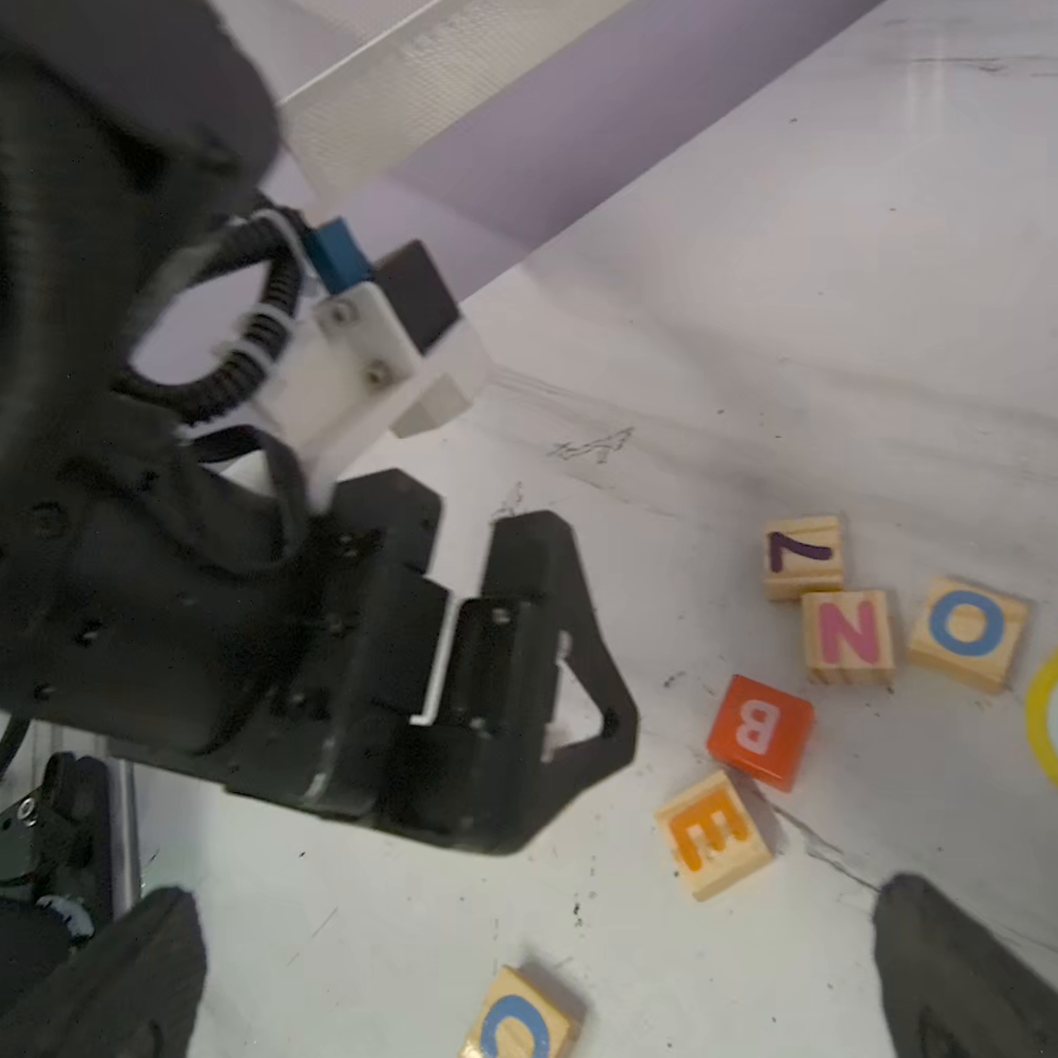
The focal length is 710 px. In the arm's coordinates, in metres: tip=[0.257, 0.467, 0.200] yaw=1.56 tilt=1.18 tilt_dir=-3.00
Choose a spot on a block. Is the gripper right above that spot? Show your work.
Block: at (762, 730)
Where the gripper would land: (723, 1049)
Error right in the picture ≈ 0.031 m
Error up in the picture ≈ 0.087 m
Picture right, in the arm's axes = (cos(yaw), sin(yaw)) = (cos(1.56), sin(1.56)) = (0.011, 1.000)
Picture up, in the arm's axes = (-sin(yaw), cos(yaw)) = (-1.000, 0.011)
Move = error right * picture right + error up * picture up = 0.031 * (0.011, 1.000) + 0.087 * (-1.000, 0.011) = (-0.087, 0.032) m
New position = tip + move = (0.257, 0.467) + (-0.087, 0.032) = (0.170, 0.499) m
Length of the move = sqrt((-0.087)^2 + 0.032^2) = 0.093 m
Lined up (within 0.02 m)? 0.093 >= 0.02, so no
